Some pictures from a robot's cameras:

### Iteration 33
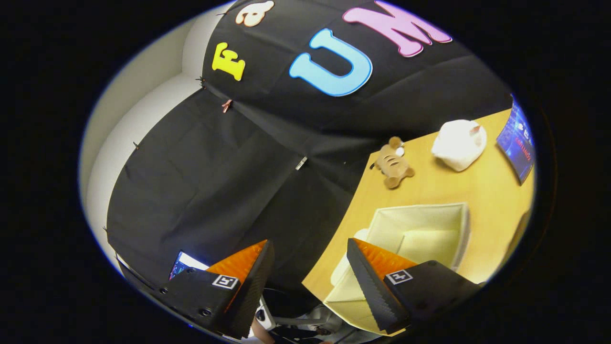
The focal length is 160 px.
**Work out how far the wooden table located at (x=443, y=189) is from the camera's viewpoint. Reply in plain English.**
Its depth is about 0.325 meters.

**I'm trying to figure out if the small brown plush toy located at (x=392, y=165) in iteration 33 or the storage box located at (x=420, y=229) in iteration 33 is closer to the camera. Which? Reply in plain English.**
The storage box is closest.


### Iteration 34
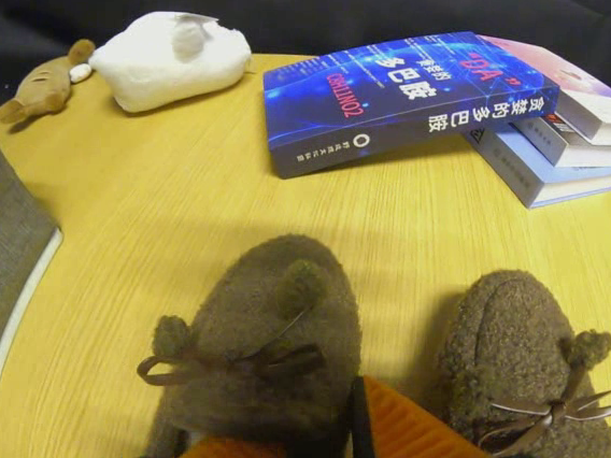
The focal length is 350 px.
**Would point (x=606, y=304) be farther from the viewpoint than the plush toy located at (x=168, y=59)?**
no

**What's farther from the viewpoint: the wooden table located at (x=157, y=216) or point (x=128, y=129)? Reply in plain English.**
Point (x=128, y=129), I'd say.

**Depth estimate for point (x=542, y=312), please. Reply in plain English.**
0.143 meters.

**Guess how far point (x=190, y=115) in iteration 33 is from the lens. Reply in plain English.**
Point (x=190, y=115) in iteration 33 sits about 0.840 meters away.


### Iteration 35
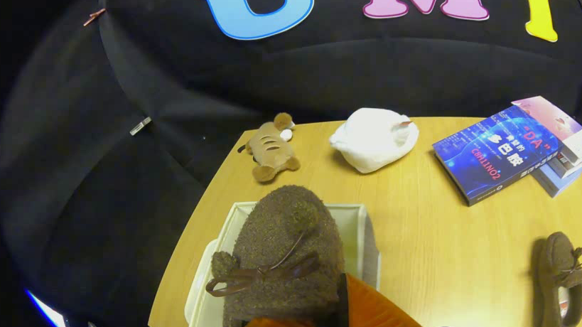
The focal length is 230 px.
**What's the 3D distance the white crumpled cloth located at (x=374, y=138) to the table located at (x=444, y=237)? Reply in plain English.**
0.252 meters

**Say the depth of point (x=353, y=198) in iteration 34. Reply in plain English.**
Somewhere near 0.279 meters.

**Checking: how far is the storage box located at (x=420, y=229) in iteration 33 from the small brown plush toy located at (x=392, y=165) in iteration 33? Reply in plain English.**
Close to 0.290 meters.


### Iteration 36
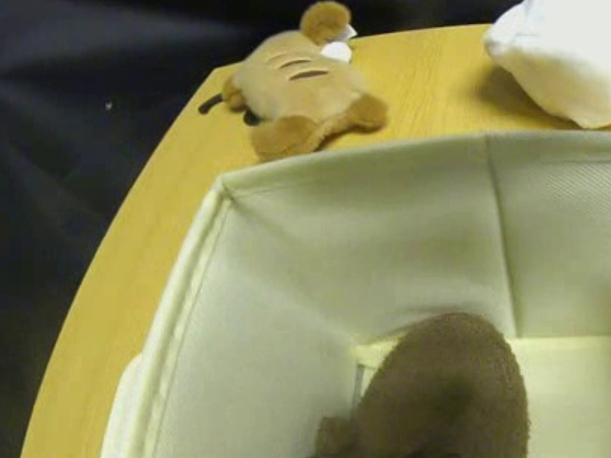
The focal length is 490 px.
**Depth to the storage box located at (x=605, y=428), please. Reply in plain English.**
About 0.194 meters from the camera.

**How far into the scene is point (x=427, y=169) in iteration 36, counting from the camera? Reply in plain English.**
Somewhere near 0.161 meters.

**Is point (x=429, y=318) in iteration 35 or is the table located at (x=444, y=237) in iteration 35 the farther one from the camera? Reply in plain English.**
the table located at (x=444, y=237) in iteration 35

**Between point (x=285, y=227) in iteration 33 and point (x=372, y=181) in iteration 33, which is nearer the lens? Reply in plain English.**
Point (x=372, y=181) in iteration 33, by the look of it.

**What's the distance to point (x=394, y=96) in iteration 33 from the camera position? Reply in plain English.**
Its depth is about 0.473 meters.

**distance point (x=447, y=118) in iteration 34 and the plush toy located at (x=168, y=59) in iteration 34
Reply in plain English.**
That's roughly 0.297 meters.

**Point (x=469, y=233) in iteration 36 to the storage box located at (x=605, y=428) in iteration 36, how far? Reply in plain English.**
Best guess: 0.140 meters.

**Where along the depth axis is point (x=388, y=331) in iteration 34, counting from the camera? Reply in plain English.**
The depth is 0.199 meters.

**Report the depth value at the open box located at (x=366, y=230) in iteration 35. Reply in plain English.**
The open box located at (x=366, y=230) in iteration 35 sits about 0.240 meters away.

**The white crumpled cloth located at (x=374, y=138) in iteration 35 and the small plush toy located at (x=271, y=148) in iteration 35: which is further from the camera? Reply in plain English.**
the small plush toy

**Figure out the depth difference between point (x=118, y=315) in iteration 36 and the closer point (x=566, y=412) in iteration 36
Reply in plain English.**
Something like 0.220 meters.

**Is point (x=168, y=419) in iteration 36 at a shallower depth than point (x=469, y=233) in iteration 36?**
yes

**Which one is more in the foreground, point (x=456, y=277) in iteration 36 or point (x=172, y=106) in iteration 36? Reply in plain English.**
Point (x=456, y=277) in iteration 36 is closest.

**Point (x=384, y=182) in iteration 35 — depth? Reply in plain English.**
Roughly 0.466 meters.

